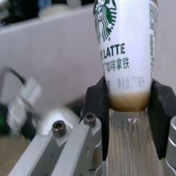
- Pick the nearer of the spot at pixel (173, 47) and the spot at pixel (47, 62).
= spot at pixel (173, 47)
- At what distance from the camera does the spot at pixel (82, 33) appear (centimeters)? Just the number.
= 86.7
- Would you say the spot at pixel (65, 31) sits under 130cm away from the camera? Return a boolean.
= True
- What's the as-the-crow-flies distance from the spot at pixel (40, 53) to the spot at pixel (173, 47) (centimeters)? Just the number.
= 64.5
